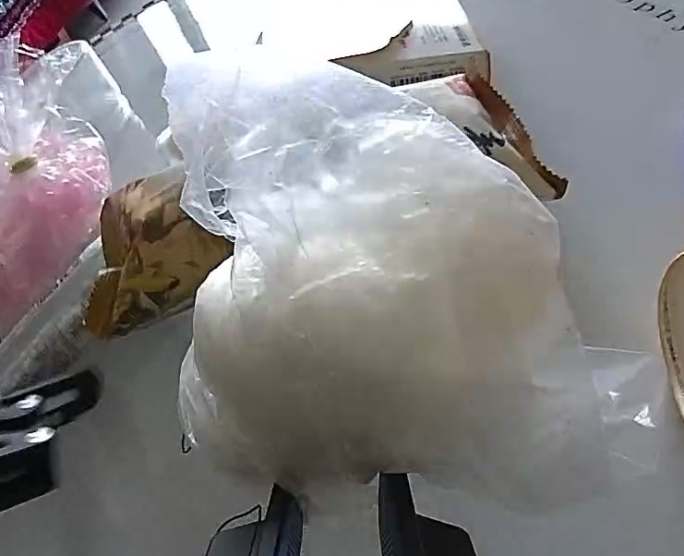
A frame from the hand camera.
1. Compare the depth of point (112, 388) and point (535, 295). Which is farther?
Point (112, 388), by depth.
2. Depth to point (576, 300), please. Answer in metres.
Close to 0.184 m.
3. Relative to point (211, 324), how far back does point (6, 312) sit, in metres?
Depth difference is 0.158 m.
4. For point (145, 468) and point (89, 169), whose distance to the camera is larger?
Point (89, 169) is deeper.
